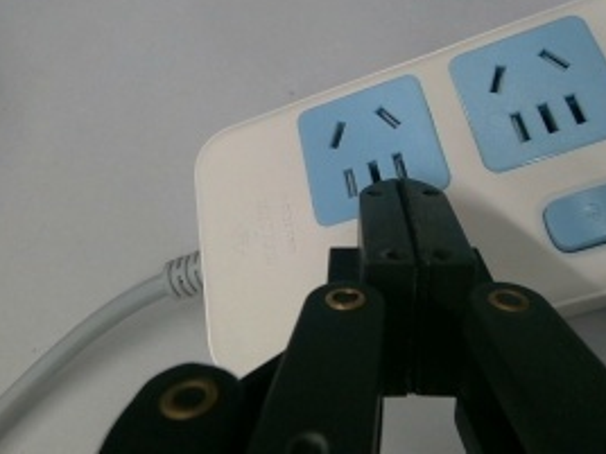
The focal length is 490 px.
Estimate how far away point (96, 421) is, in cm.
15.1
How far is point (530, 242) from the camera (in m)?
0.10
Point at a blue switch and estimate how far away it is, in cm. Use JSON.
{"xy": [593, 217], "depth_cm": 10.1}
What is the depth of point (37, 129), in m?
0.21
